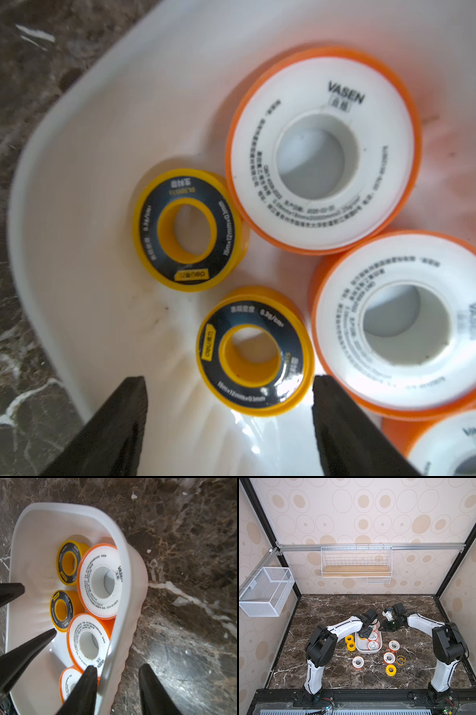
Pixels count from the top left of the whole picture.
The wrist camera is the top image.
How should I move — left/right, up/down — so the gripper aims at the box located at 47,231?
left by 2.5 in / up by 1.8 in
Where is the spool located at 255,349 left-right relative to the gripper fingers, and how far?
right by 0.6 in
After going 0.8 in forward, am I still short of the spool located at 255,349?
yes
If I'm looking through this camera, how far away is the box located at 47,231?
~3.8 in
